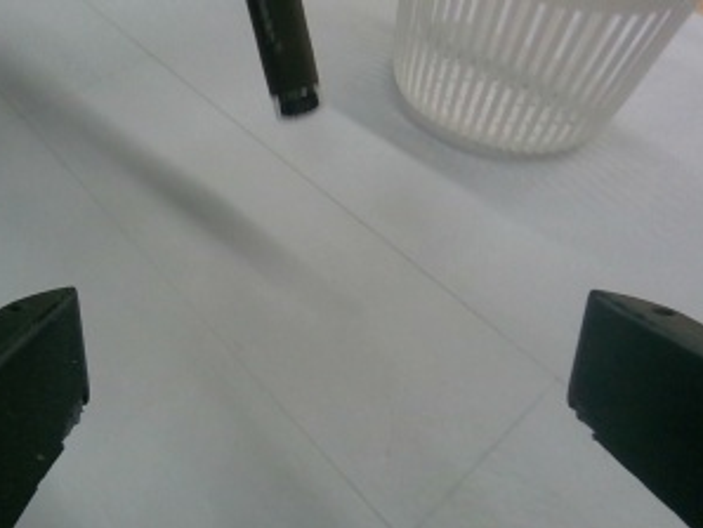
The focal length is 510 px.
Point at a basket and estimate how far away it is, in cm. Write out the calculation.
Position in the image: (536, 71)
Endpoints: (395, 77), (642, 77)
Span in the image = 642 - 395 = 247 px
Actual span ≈ 12.1 cm
Distance = focal length * actual span / span in the image = 510 * 12.1 / 247 = 25.0 cm
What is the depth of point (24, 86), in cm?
32.2
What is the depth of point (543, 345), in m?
0.215
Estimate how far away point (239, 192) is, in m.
0.268
